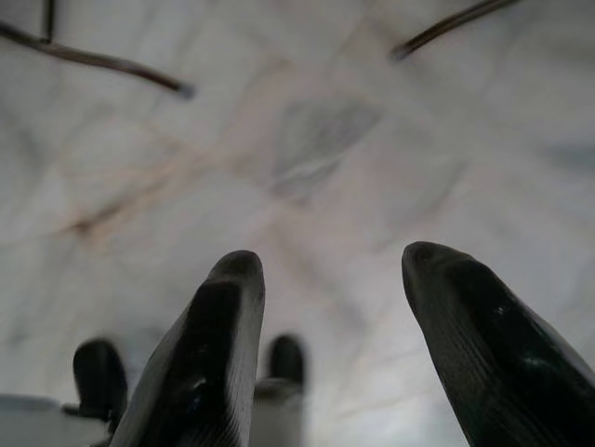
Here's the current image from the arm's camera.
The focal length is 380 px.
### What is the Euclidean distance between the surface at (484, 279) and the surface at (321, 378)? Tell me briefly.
Roughly 61 centimetres in a straight line.

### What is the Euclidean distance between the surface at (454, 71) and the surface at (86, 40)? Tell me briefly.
Roughly 80 centimetres in a straight line.

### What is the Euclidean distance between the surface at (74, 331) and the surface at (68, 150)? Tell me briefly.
Roughly 37 centimetres in a straight line.

